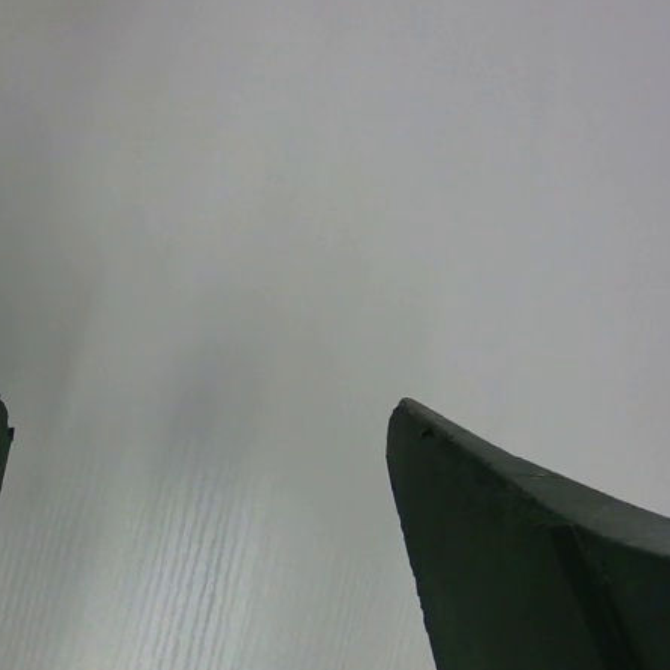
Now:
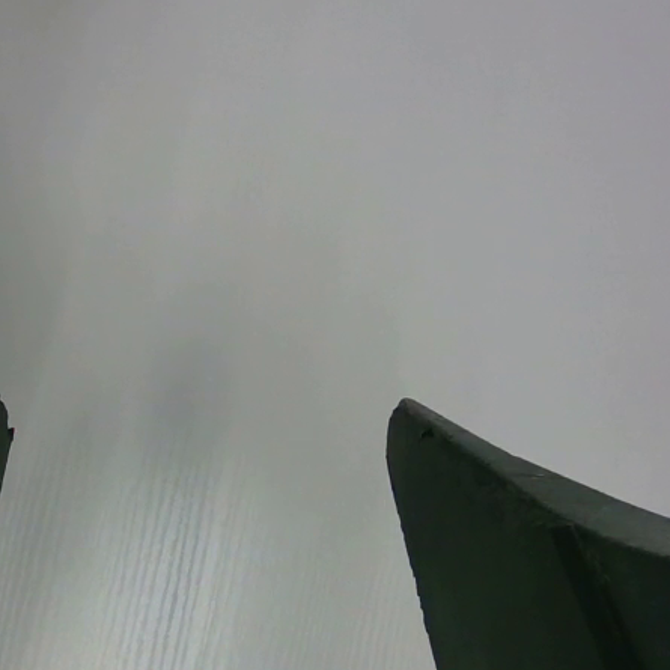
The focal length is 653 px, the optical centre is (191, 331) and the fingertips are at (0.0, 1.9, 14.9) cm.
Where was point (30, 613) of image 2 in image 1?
[64, 611]
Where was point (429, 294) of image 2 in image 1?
[457, 296]
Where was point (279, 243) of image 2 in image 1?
[308, 244]
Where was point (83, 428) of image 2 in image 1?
[113, 427]
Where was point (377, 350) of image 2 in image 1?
[404, 353]
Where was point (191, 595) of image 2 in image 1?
[229, 596]
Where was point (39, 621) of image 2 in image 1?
[74, 618]
